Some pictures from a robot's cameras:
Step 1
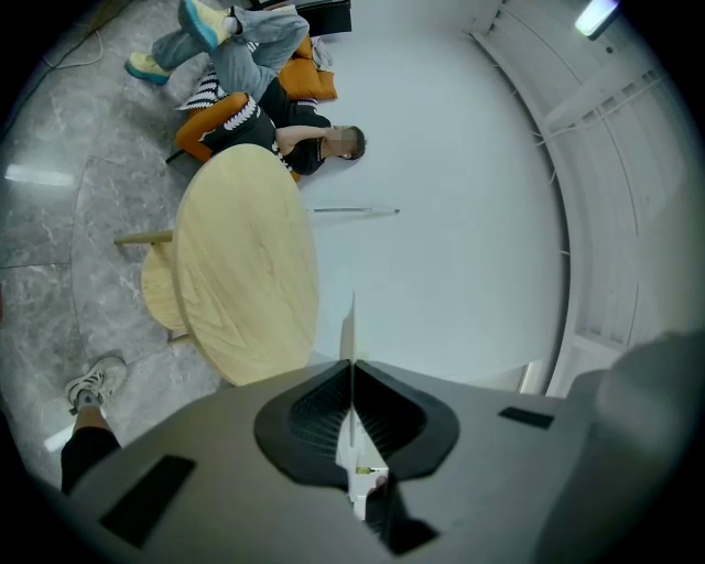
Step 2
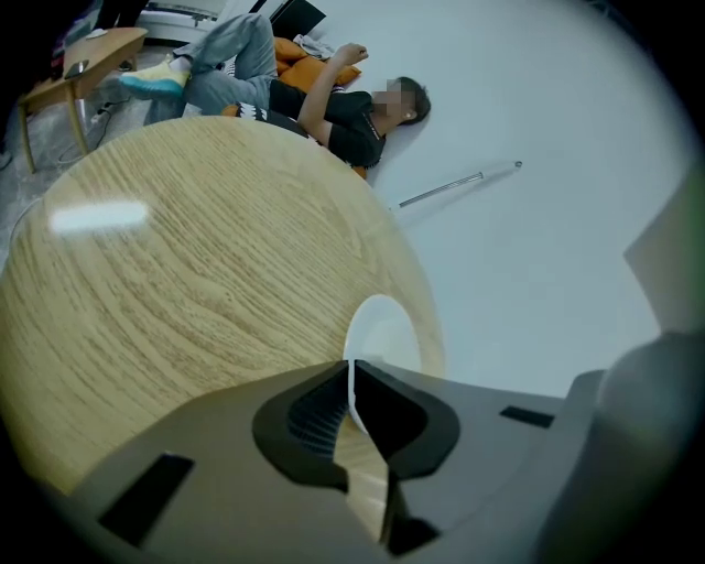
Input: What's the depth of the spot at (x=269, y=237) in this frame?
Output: 4.4 inches
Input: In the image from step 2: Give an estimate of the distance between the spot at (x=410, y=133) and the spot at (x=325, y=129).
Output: 16.9 inches
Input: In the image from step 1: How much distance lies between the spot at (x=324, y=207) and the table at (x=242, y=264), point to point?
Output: 33.5 inches
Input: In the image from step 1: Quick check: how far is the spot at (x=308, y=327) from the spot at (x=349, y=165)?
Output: 39.0 inches
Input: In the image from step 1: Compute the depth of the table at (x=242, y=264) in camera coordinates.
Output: 9.5 inches
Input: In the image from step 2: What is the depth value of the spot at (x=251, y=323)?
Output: 3.5 inches
